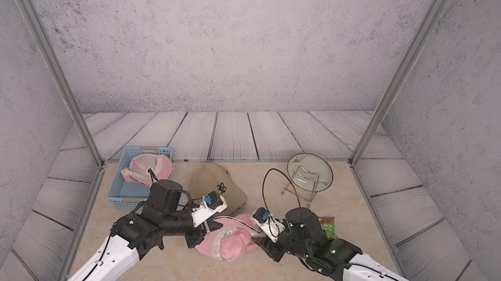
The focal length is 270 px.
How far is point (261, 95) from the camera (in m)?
1.021
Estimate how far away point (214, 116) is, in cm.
109.1
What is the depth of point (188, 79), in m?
0.976
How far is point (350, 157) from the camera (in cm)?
126.2
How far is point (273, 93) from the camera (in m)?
1.020
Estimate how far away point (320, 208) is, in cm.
106.8
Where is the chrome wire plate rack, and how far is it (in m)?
(304, 184), 1.092 m
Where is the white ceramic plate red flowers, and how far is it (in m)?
(309, 172), 1.013 m
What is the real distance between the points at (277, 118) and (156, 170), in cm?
53.8
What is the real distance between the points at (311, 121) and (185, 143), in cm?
54.0
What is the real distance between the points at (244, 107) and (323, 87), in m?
0.299
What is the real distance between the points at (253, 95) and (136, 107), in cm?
45.7
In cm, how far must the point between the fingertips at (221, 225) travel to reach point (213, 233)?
3.0
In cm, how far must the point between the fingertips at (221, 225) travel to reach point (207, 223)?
8.0
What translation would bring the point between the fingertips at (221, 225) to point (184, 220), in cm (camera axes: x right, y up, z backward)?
-8.9, 2.7, 8.9
